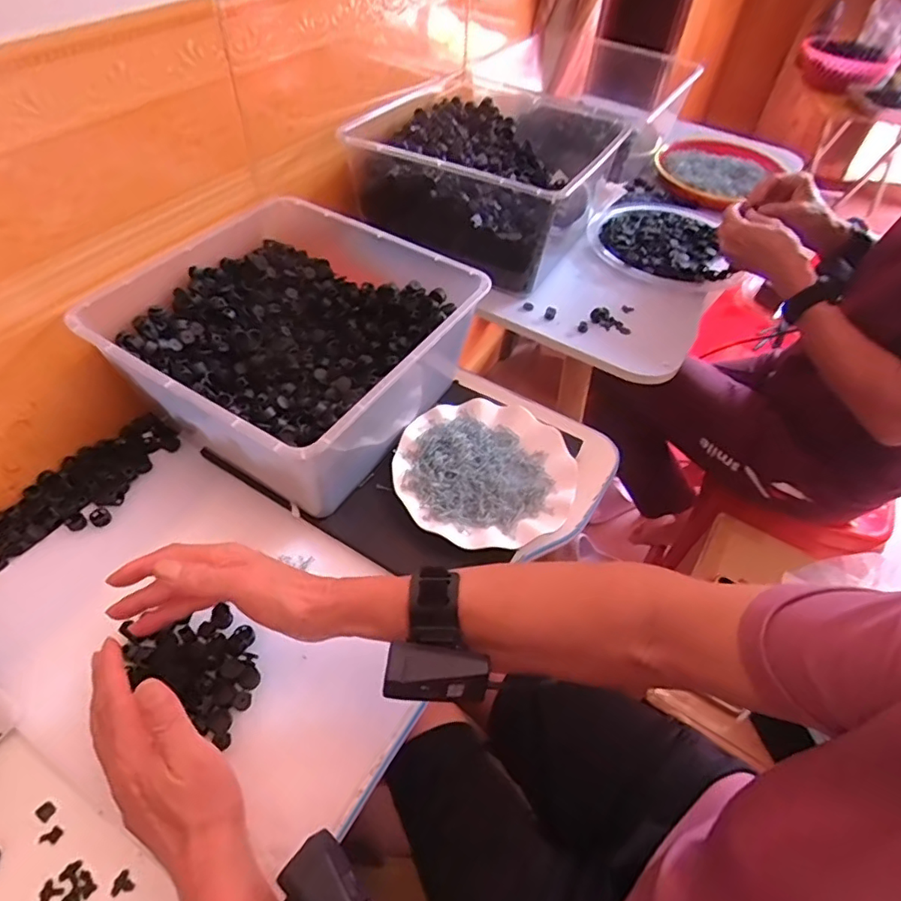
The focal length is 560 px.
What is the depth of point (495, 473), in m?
0.56
